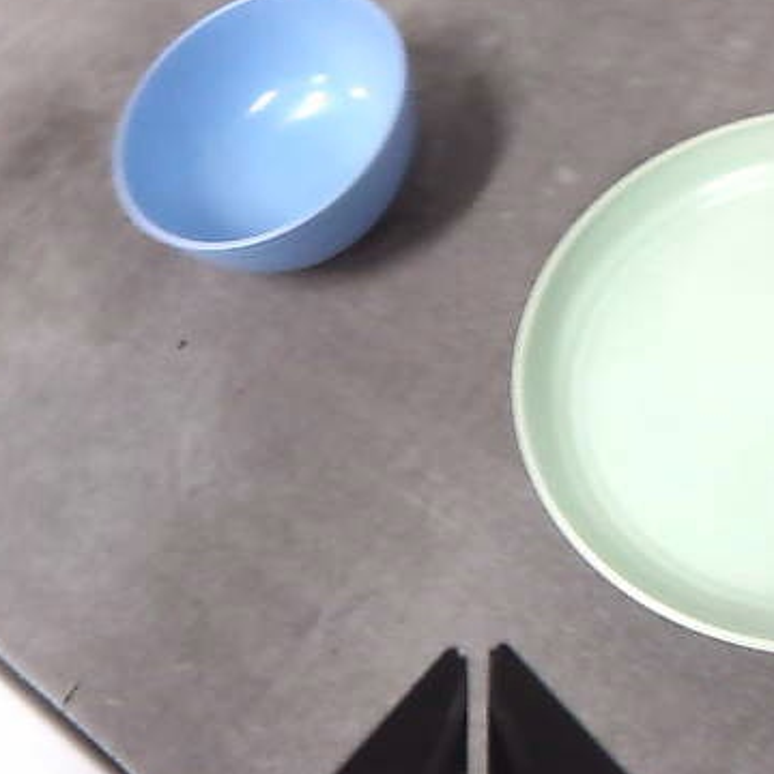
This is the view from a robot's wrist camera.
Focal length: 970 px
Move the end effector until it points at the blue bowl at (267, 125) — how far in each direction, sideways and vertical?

Left: 0.099 meters, up: 0.047 meters

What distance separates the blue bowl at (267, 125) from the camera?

0.466 meters

